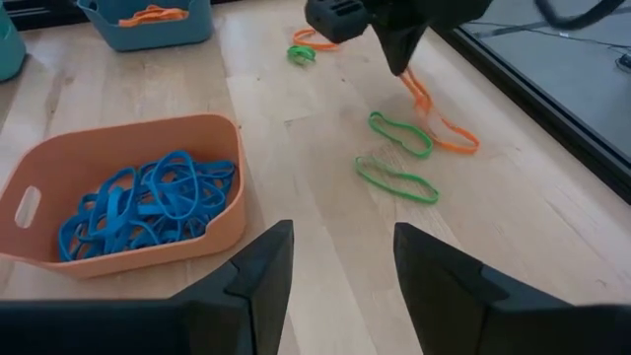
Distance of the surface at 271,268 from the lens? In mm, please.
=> 71
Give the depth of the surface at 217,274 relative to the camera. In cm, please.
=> 6.7
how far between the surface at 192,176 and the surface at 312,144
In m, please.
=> 0.121
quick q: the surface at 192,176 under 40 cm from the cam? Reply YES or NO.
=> YES
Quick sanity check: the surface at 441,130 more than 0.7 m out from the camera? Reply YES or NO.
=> NO
